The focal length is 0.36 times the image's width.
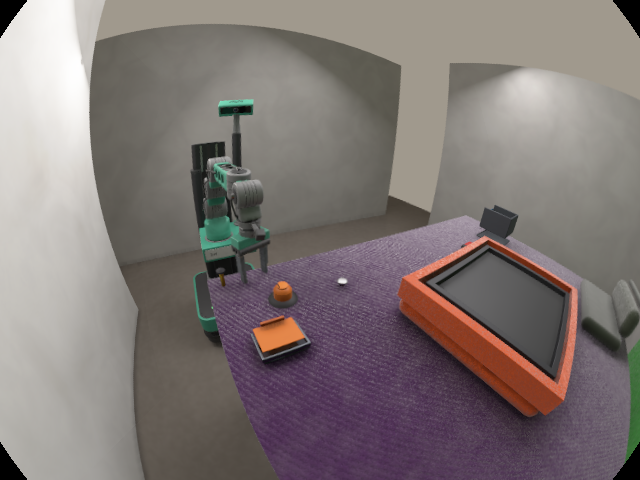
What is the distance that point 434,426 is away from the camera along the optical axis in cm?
29.4

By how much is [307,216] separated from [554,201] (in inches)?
109.72

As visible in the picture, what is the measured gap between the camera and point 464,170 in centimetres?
209.1

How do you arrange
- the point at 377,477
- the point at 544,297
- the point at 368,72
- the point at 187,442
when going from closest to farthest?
the point at 377,477, the point at 544,297, the point at 187,442, the point at 368,72

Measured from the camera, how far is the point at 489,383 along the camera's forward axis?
337mm

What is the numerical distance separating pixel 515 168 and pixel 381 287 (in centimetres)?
209.0

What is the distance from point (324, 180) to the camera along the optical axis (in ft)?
9.011

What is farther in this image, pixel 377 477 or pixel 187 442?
pixel 187 442

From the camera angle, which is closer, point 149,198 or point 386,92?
point 149,198

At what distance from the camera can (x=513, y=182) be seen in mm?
1619

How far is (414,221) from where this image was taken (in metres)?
3.412

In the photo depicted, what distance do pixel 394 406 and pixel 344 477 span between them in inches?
6.84

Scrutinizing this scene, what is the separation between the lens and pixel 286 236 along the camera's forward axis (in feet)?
8.822

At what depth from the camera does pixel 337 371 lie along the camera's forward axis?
0.428 m

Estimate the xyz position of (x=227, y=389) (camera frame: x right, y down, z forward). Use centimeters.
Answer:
(-50.5, 81.6, 98.8)

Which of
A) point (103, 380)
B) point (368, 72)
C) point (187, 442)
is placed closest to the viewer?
point (103, 380)

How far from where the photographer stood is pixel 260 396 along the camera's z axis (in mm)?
361

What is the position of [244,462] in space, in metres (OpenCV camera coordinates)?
(-0.341, 1.004, 0.636)

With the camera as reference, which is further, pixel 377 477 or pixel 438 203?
pixel 438 203

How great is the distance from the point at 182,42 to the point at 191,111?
2.456 ft

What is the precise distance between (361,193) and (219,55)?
8.180ft

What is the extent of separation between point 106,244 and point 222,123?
59.14 inches

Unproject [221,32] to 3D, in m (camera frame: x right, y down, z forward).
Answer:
(-0.947, -1.994, 1.394)
